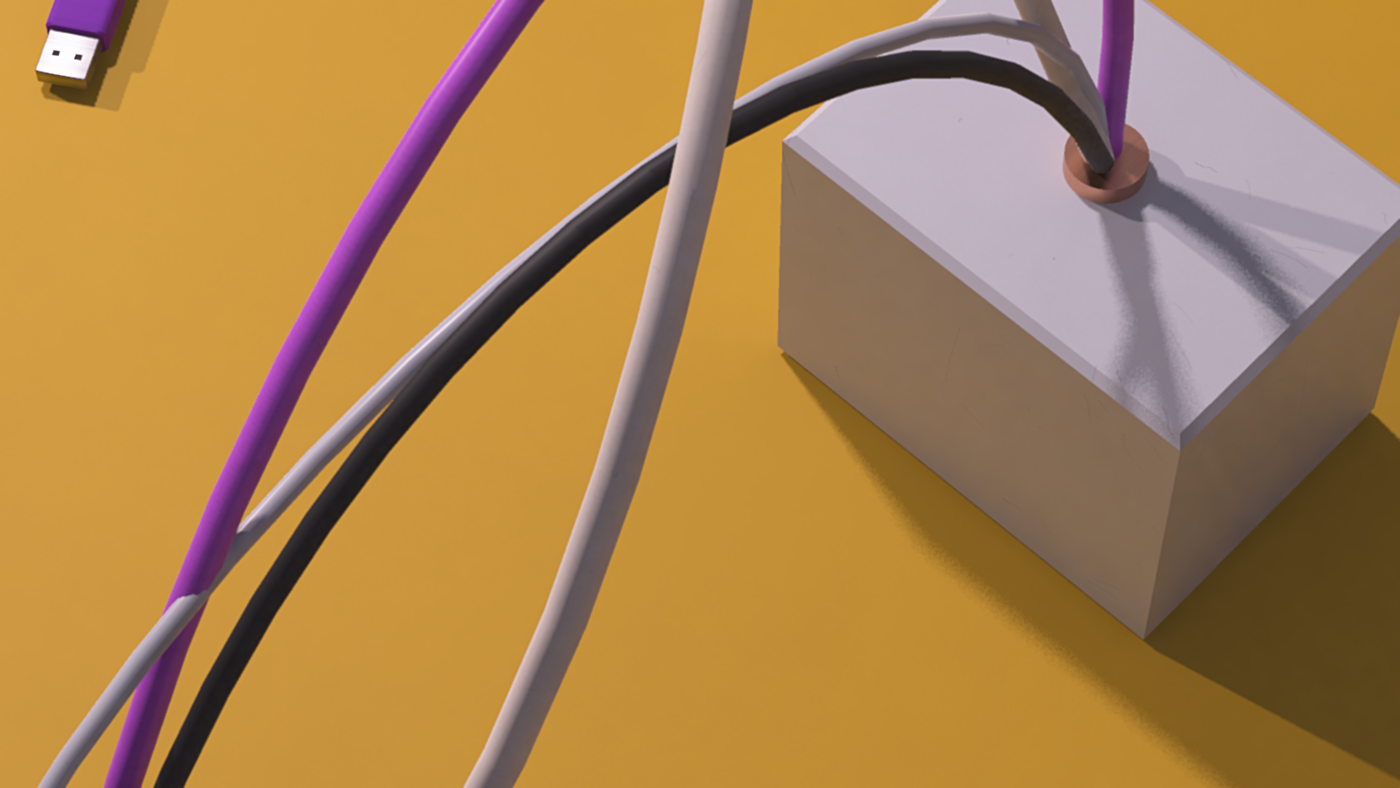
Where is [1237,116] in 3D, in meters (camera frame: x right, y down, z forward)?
(0.109, -0.057, 0.849)

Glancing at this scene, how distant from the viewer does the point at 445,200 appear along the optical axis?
94.1cm

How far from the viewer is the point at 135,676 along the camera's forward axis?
0.686 metres

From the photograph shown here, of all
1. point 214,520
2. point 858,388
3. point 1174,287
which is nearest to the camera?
point 214,520

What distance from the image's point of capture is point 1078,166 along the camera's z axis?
83.7 centimetres

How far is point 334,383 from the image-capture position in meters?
0.917

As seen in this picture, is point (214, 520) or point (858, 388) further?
point (858, 388)

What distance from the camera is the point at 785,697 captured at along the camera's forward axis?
878 millimetres

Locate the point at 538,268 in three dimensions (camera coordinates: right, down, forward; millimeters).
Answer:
(-25, -19, 644)

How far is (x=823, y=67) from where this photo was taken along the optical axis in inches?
29.26

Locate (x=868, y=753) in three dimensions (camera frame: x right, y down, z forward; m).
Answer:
(0.035, 0.075, 0.871)

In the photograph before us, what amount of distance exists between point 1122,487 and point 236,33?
0.821ft

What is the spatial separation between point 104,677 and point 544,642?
0.905 feet

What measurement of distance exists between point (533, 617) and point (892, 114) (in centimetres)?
13.4

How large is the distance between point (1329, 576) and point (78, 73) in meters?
0.304

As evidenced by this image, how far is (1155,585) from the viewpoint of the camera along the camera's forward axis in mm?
861

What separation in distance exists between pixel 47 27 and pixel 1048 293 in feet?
0.861

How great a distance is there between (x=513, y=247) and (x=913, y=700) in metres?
0.142

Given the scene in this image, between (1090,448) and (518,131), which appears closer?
(1090,448)

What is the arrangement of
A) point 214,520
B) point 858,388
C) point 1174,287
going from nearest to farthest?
point 214,520 → point 1174,287 → point 858,388

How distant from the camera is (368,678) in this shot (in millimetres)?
880

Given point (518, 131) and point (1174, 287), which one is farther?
point (518, 131)

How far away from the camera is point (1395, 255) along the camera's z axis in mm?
844
